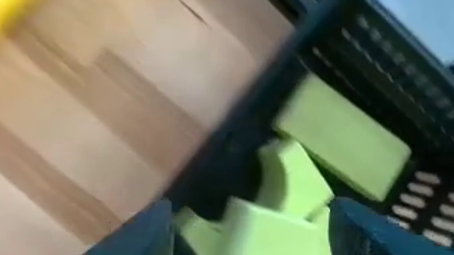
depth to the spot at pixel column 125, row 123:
20.8 centimetres.
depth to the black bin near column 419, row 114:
21.3 centimetres.
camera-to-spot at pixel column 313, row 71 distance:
22.3 centimetres.
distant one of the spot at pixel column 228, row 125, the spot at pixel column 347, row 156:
The spot at pixel column 347, row 156.
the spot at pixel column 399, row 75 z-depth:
20.2 centimetres.
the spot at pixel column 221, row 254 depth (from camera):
17.4 centimetres.
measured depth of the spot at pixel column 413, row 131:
22.5 centimetres.
